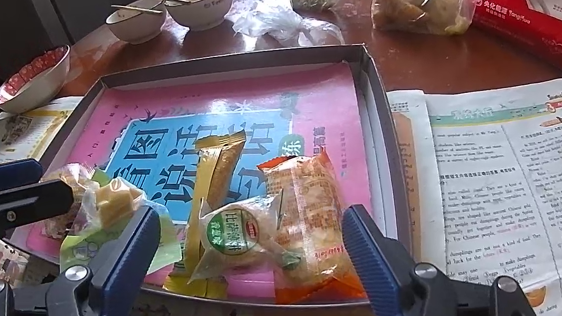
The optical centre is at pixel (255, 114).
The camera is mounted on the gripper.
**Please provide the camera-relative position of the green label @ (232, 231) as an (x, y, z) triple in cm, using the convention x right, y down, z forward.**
[-1.0, 5.0, 14.3]

